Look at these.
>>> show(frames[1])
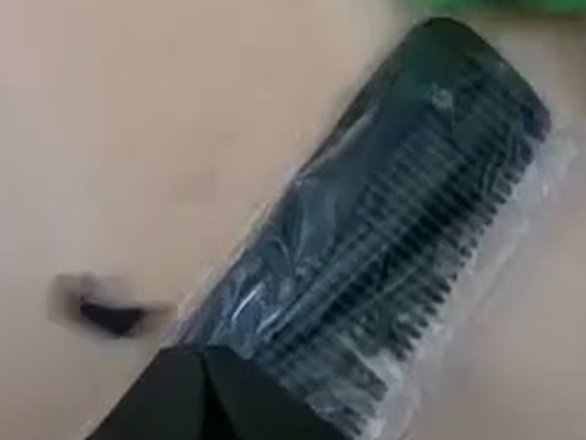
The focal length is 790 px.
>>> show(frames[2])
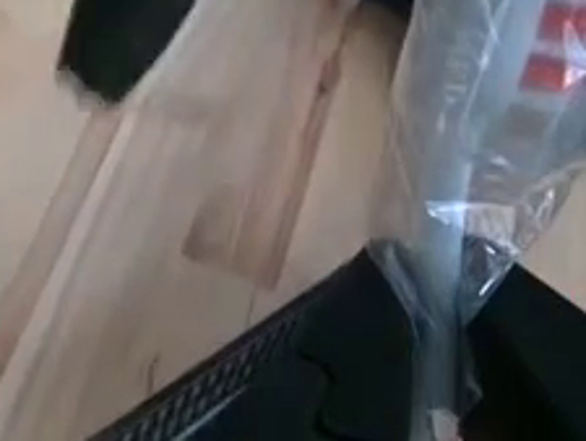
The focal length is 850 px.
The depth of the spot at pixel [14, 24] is 37.0 cm.
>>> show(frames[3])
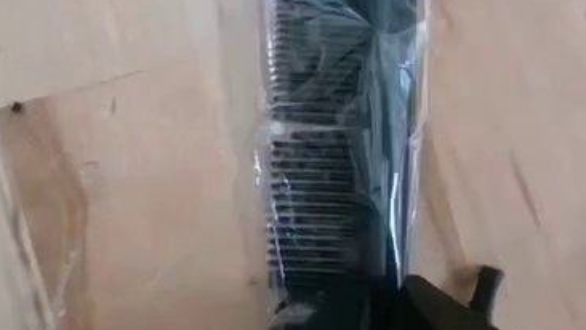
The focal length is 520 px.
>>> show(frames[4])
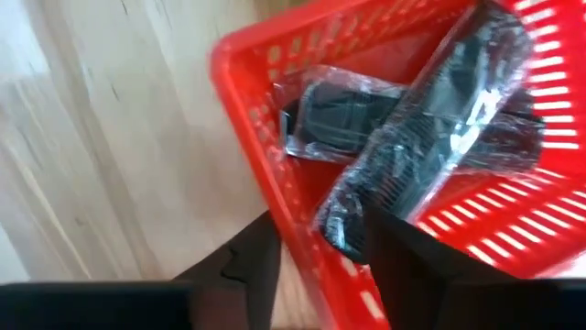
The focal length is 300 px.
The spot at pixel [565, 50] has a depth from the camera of 12.4 cm.
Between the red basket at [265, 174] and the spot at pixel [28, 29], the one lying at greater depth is the spot at pixel [28, 29].
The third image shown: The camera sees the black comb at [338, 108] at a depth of 8.3 cm.
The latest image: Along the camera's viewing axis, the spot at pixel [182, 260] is 14.0 cm out.
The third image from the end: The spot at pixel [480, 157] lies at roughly 9.2 cm from the camera.
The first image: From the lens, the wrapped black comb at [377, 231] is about 11.3 cm away.
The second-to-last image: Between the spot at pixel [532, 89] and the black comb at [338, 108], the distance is 3.2 cm.
